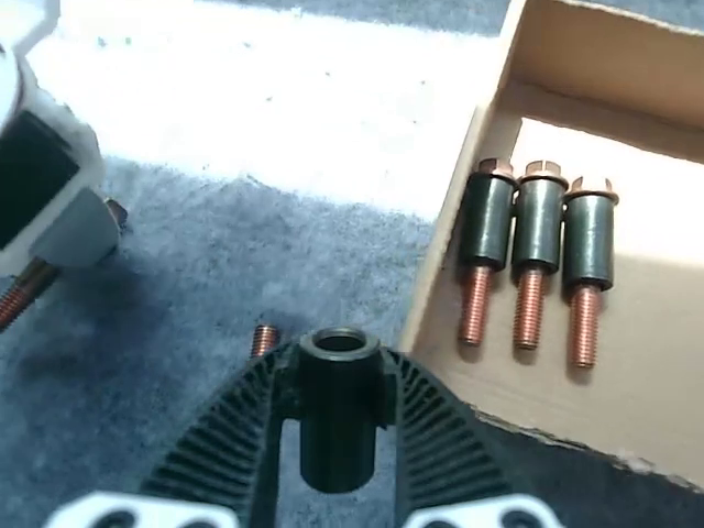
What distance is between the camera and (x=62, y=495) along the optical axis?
17.8 cm

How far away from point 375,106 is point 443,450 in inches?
6.97

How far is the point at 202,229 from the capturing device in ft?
0.693

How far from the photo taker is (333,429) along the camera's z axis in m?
0.113

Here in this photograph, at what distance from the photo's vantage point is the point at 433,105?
0.755ft

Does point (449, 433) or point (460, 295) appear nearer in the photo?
point (449, 433)

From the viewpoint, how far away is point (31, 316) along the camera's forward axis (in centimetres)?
20.0

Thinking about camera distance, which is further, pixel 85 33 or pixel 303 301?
pixel 85 33

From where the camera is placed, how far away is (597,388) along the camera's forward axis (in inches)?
7.35

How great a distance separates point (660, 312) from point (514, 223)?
6.6 centimetres

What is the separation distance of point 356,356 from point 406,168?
0.128m

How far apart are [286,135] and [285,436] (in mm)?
129

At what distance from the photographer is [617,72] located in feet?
0.679

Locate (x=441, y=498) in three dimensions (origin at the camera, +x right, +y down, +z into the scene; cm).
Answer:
(1.2, 3.7, 7.9)

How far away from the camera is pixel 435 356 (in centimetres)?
19.2

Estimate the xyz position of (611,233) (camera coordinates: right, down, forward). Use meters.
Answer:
(0.094, -0.012, 0.191)

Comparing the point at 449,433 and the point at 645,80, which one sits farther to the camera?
the point at 645,80

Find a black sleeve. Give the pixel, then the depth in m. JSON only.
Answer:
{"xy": [333, 428], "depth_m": 0.113}

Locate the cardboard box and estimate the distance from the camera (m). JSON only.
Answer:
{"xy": [660, 330], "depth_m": 0.194}
